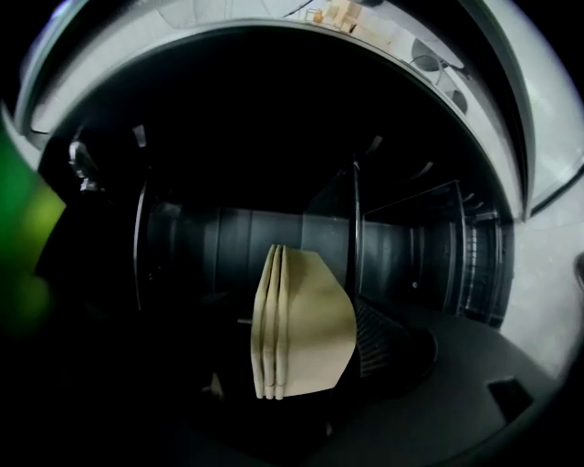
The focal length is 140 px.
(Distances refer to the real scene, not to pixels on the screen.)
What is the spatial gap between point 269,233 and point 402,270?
1.317 ft

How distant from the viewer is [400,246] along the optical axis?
0.338 m

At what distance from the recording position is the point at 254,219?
0.986 ft

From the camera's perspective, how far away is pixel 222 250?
0.958 feet

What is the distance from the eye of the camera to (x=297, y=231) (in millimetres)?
310

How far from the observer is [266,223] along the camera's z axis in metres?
0.304

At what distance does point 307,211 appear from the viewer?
293 mm

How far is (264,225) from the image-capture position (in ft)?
0.994

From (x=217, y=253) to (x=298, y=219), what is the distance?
20.3 cm

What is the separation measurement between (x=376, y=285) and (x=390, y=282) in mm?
52

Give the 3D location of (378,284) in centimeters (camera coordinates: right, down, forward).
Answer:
(23.7, 14.7, 32.9)

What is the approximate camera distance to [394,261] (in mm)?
336

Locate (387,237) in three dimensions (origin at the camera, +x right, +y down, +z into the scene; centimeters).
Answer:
(25.8, 1.9, 33.1)

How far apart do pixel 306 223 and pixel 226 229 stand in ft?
0.590

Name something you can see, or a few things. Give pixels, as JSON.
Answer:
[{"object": "beige container", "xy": [306, 324]}]
